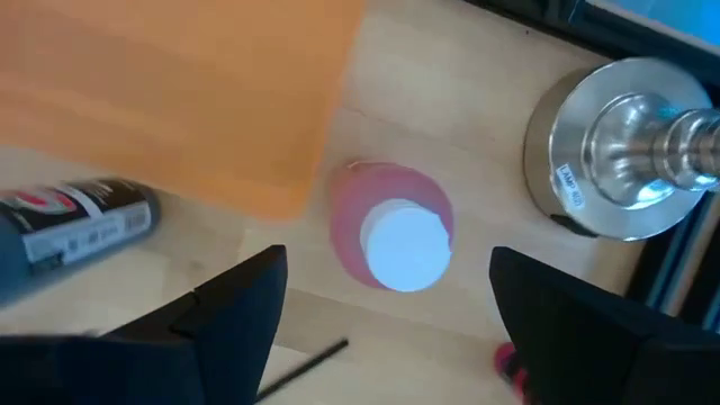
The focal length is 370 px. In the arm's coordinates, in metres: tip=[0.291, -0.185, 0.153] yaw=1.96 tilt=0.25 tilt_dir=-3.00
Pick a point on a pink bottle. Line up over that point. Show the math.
Pink bottle: at (390, 219)
Where the gripper would land: (390, 257)
Error right in the image ≈ 0.000 m
Error up in the image ≈ 0.012 m
Image right, in the arm's axes = (cos(yaw), sin(yaw)) = (cos(1.96), sin(1.96)) = (-0.379, 0.925)
Image up, in the arm's axes = (-sin(yaw), cos(yaw)) = (-0.925, -0.379)
Move = error right * image right + error up * image up = 0.000 * (-0.379, 0.925) + 0.012 * (-0.925, -0.379) = (-0.011, -0.005) m
Goal = tip + move = (0.291, -0.185) + (-0.011, -0.005) = (0.280, -0.190) m
Length of the move = sqrt((-0.011)^2 + (-0.005)^2) = 0.012 m
Already lined up (within 0.02 m)? 0.012 < 0.02, so yes
